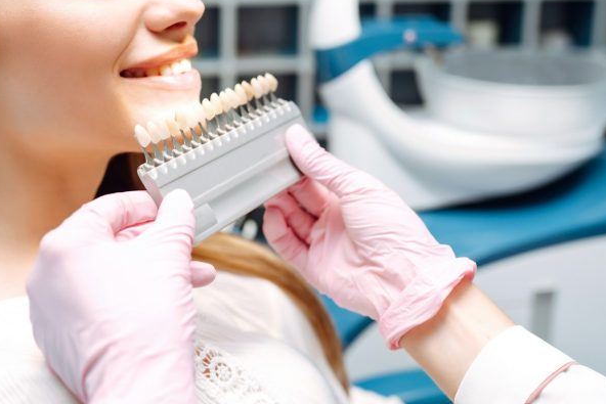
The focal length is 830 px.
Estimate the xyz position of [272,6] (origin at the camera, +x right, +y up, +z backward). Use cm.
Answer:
(-14, 89, -376)

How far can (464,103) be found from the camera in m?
1.58

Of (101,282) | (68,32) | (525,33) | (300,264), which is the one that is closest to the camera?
(101,282)

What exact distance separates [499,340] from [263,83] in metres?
0.31

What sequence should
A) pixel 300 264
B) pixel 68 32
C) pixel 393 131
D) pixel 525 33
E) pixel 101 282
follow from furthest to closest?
pixel 525 33
pixel 393 131
pixel 300 264
pixel 68 32
pixel 101 282

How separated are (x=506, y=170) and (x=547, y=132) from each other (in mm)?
105

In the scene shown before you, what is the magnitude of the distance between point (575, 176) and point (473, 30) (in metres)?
2.23

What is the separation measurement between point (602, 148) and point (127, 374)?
1.42 meters

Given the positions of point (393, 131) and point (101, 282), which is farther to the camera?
point (393, 131)

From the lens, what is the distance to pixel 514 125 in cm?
154

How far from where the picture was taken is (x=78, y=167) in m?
0.83

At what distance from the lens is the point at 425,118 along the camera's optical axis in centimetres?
167

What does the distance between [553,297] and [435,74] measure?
0.47m

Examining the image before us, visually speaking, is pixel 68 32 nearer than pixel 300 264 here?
Yes

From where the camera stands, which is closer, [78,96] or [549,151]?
[78,96]

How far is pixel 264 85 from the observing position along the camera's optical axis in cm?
79

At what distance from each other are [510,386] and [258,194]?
0.26 m

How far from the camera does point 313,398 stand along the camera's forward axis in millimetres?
802

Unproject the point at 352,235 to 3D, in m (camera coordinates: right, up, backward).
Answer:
(0.05, -0.03, -0.81)

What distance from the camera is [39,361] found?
666mm

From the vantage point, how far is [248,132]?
740 mm

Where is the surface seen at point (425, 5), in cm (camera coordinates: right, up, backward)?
(56, 90, -380)

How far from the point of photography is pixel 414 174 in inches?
61.6
